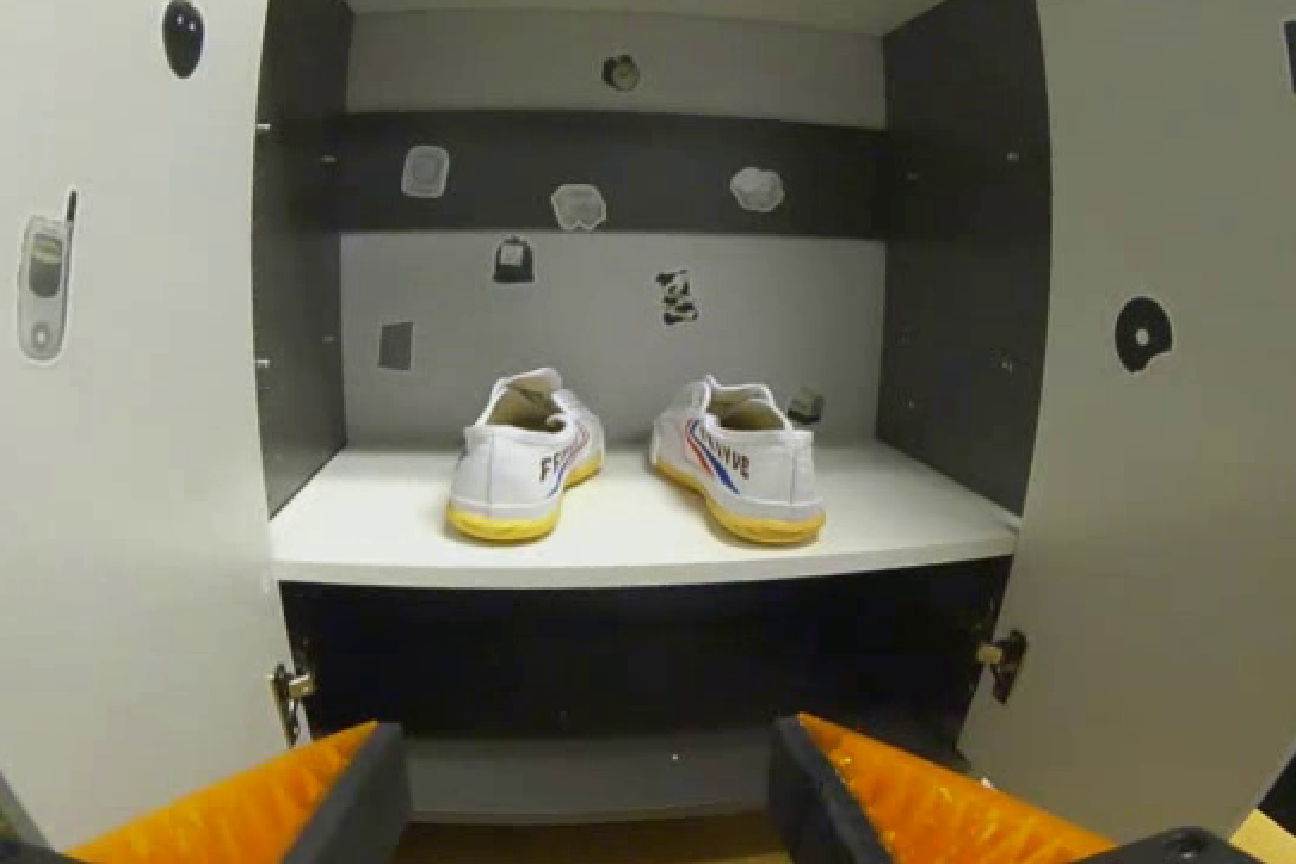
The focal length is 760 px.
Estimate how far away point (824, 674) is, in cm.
55.3
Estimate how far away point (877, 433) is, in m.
0.68
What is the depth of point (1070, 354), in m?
0.36
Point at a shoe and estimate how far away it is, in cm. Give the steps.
Pixel: (531, 442)
Edges: (469, 426), (565, 489)
Size in pixels = √((565 − 469)² + (489 − 426)²) = 115 px
Physical size ≈ 7.0 cm
Distance = focal length × physical size / size in pixels = 760 × 7.0 / 115 = 46.3 cm
